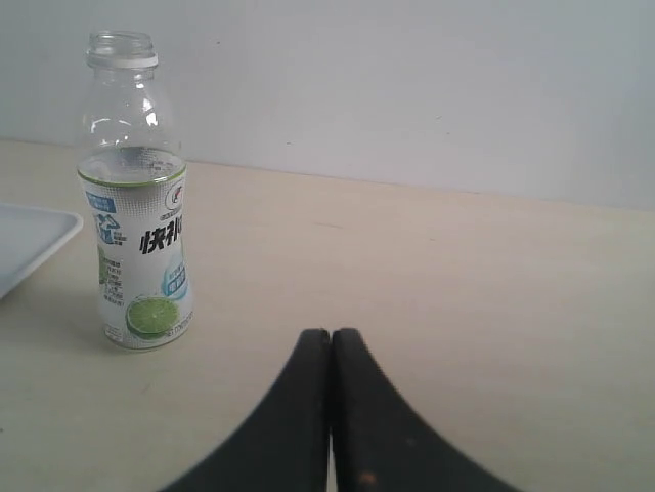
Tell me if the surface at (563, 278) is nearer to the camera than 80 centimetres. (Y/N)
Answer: Y
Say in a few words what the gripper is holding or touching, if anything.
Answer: Nothing; the gripper is empty.
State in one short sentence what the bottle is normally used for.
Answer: It is normally used to hold a drink.
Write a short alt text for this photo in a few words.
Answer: Clear labelled bottle on a tan tabletop
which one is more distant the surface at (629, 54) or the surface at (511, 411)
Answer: Looks like the surface at (629, 54).
